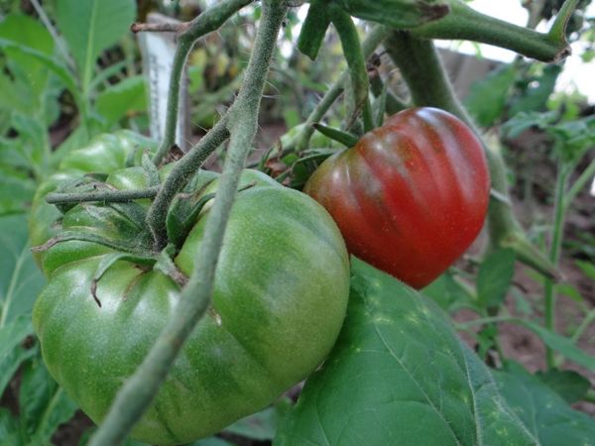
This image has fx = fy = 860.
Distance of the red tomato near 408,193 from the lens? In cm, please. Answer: Roughly 30.4 cm.
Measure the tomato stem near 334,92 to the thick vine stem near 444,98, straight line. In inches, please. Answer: Straight line: 2.5 in.
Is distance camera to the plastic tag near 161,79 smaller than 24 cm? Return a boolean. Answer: False
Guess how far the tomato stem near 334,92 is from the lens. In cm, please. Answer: It's about 33.7 cm away.
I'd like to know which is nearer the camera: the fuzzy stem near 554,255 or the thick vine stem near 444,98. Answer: The thick vine stem is closest.
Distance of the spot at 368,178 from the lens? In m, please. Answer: That's 0.307 m.
